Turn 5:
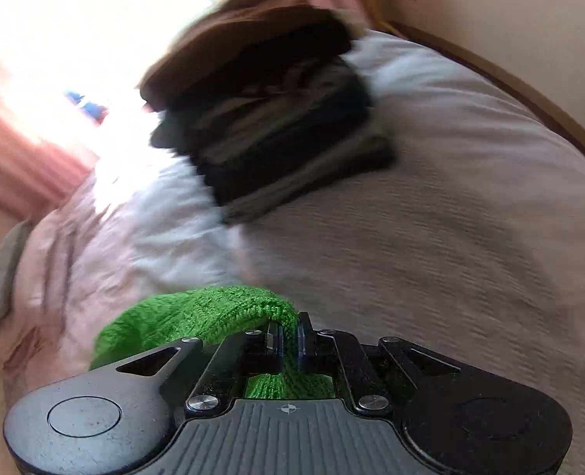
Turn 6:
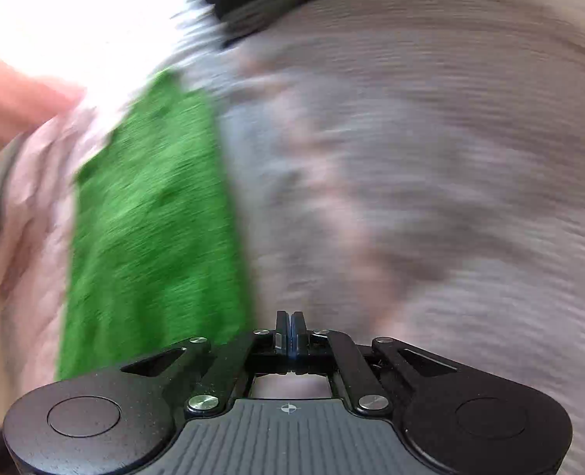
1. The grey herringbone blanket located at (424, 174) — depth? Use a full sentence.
The camera sees the grey herringbone blanket located at (424, 174) at a depth of 0.173 m.
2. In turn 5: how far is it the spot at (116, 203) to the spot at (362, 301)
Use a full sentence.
The straight-line distance between the spot at (116, 203) and the spot at (362, 301) is 0.818 m.
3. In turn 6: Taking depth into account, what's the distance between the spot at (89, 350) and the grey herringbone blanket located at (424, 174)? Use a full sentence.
The direct distance between the spot at (89, 350) and the grey herringbone blanket located at (424, 174) works out to 0.423 m.
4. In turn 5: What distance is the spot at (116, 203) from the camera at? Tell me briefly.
The spot at (116, 203) sits 0.797 m from the camera.
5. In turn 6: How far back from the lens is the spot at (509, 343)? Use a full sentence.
The spot at (509, 343) has a depth from the camera of 0.112 m.
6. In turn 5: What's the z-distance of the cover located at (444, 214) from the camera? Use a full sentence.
The range from the camera to the cover located at (444, 214) is 0.327 m.
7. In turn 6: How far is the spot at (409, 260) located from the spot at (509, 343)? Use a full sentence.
The 3D distance between the spot at (409, 260) and the spot at (509, 343) comes to 0.079 m.
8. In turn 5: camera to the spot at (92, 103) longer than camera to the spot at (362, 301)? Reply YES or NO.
YES
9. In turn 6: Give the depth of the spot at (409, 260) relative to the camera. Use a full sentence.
The picture puts the spot at (409, 260) at a depth of 0.164 m.
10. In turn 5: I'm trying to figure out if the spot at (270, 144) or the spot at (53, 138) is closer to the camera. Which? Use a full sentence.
Depth-wise, of the spot at (270, 144) and the spot at (53, 138), the nearer is the spot at (270, 144).
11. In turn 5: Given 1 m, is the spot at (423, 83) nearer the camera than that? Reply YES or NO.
YES
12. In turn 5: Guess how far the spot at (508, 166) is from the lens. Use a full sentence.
The estimated depth of the spot at (508, 166) from the camera is 0.300 m.
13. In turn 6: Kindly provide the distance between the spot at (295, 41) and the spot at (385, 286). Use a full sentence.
The distance from the spot at (295, 41) to the spot at (385, 286) is 0.297 m.
